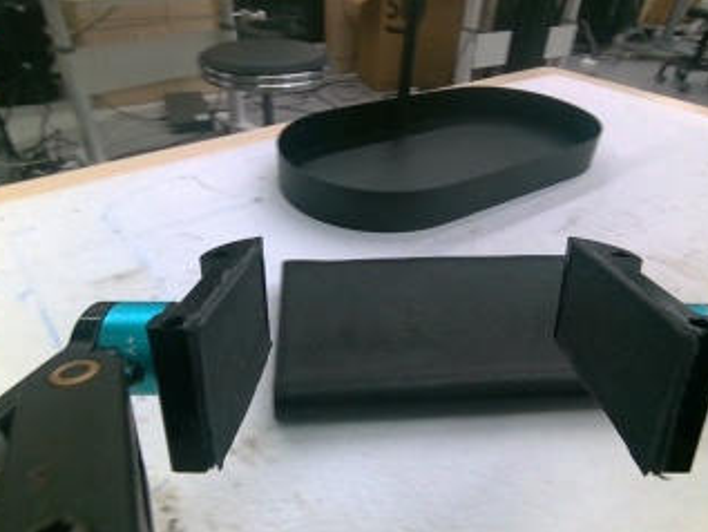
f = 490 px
In this image, the depth of point (541, 439) is roughly 19cm.
Point (523, 309) lies at roughly 24cm from the camera.
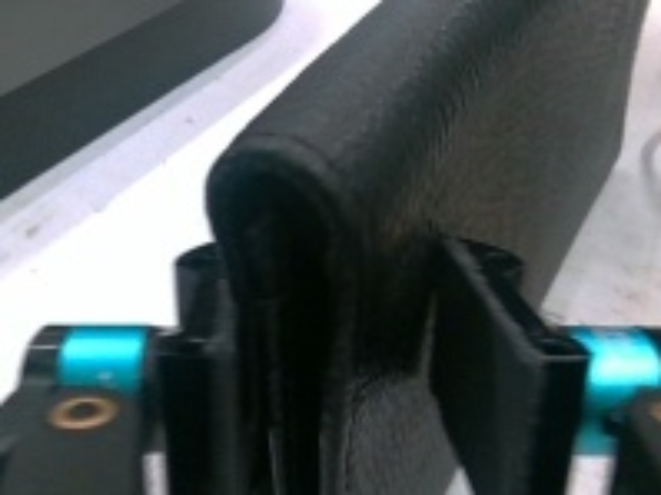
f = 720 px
In this image, the depth of point (297, 264) is roughly 8cm.
Point (586, 313) lies at roughly 19cm from the camera.
